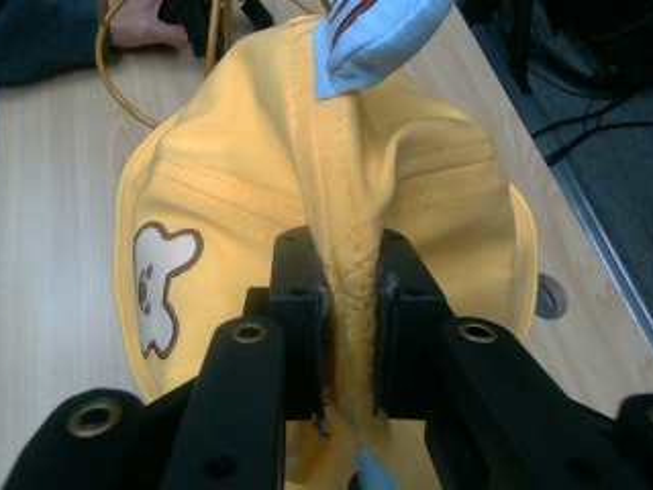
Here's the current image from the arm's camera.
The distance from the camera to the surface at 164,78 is 50 centimetres.
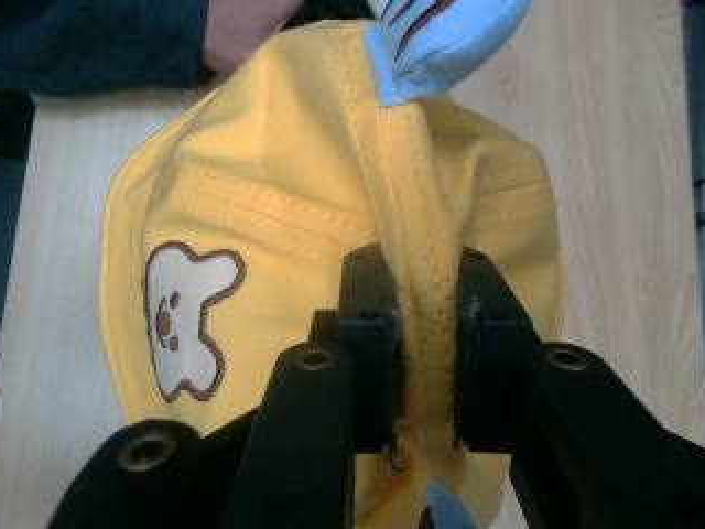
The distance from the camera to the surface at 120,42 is 35 centimetres.
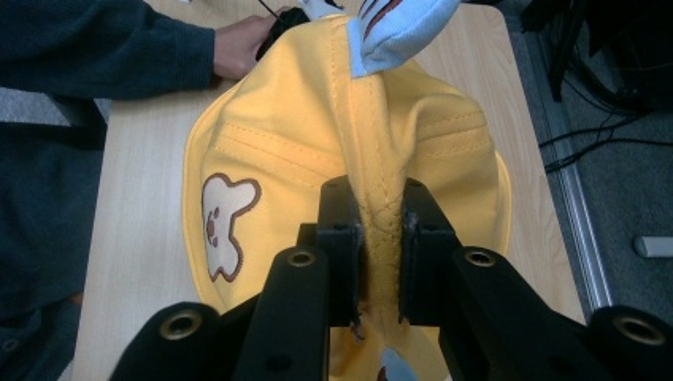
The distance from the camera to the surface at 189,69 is 42 centimetres.
